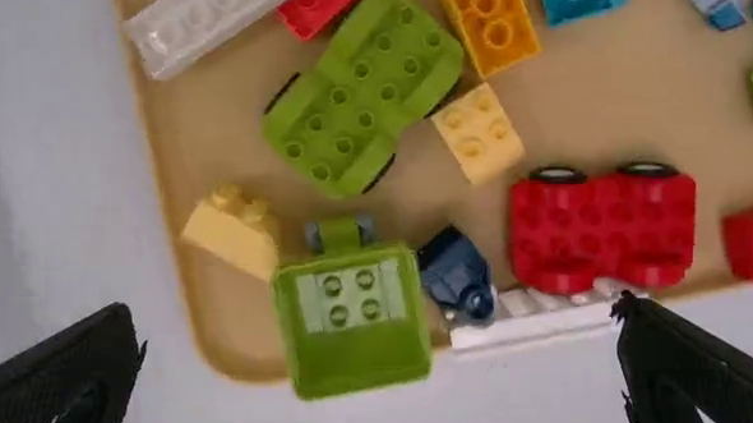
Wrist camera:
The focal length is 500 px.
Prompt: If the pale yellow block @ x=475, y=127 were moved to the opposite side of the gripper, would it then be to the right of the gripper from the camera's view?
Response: No.

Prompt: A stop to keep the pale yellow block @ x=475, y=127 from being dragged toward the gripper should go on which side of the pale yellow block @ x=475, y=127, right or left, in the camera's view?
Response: Left.

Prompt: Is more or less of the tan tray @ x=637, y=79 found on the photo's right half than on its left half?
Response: More.

